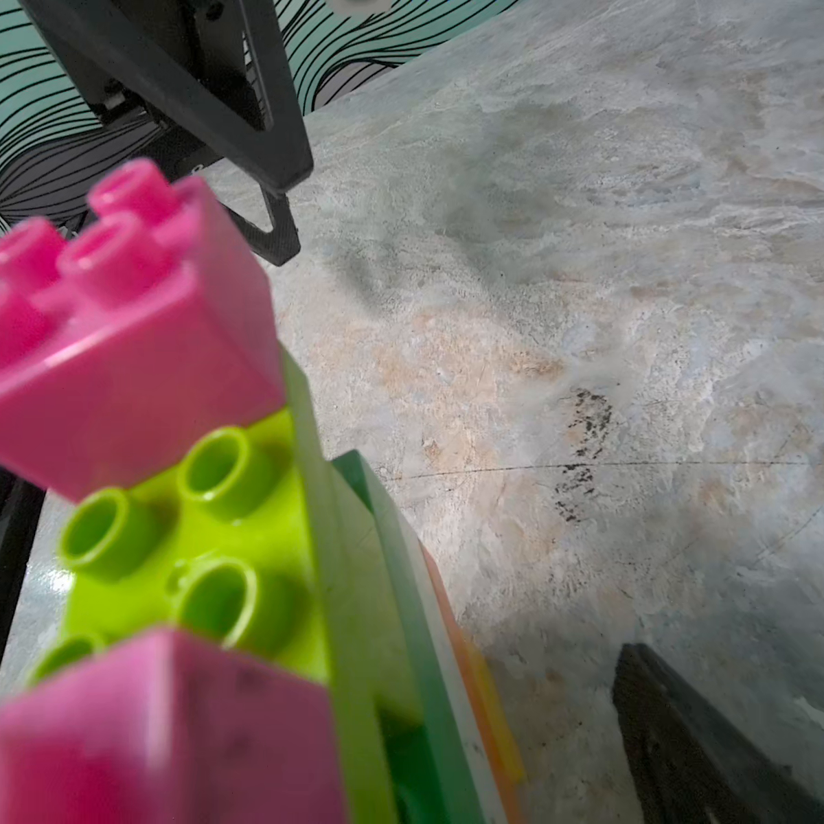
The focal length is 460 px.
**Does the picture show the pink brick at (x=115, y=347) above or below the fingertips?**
above

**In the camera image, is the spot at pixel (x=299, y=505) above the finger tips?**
yes

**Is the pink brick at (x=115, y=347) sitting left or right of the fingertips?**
left

